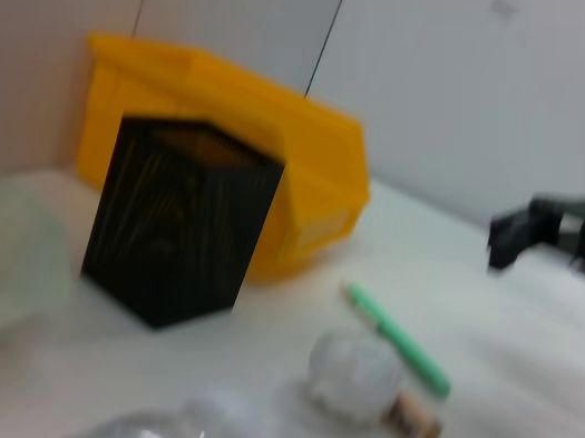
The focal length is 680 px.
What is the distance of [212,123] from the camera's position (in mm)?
441

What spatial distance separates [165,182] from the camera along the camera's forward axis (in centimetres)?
37.0

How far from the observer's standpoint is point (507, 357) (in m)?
0.540

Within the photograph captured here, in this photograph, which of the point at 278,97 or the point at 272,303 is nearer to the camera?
the point at 272,303

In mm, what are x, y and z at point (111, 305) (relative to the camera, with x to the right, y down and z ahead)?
(-108, 52, 405)

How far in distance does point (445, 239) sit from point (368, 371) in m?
0.446

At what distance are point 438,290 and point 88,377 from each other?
0.368 metres

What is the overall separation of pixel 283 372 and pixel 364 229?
1.096 feet

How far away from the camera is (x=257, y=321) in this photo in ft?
1.478

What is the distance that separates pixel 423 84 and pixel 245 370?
61.7cm

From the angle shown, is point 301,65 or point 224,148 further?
point 301,65

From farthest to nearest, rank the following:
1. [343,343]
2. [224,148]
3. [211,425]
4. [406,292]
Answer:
1. [406,292]
2. [224,148]
3. [343,343]
4. [211,425]

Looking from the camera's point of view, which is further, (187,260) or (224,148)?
(224,148)

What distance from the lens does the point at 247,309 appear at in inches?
18.12

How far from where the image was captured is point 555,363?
0.561 metres

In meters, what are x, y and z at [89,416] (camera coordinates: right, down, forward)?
(-0.093, 0.091, 0.313)

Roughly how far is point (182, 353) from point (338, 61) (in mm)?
652

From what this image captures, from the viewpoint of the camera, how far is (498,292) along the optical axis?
676mm

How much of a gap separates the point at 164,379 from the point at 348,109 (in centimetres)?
66.3

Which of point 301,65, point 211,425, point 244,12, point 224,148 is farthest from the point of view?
point 301,65

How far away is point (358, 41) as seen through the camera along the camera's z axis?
3.069 feet

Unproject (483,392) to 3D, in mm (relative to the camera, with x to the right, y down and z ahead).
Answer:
(129, 118, 470)

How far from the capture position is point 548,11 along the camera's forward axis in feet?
2.747
